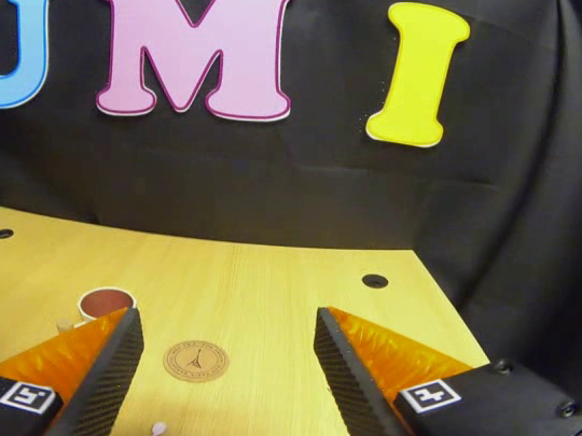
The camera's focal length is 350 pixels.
- Depth reading at the coaster at (194, 360)?
- Estimated at 415 mm.
- does the spot at (152, 85) sit closer to the lens than the cup at (105, 300) does
- Nope.
- Which is the more distant of the spot at (393, 355) and the spot at (352, 296)?
- That's the spot at (352, 296).
- Who is nearer to the camera, the spot at (490, 138) or the spot at (156, 78)?
- The spot at (156, 78) is closer to the camera.
- How far is the spot at (137, 117) from where the picture was taken?
- 551 mm from the camera.
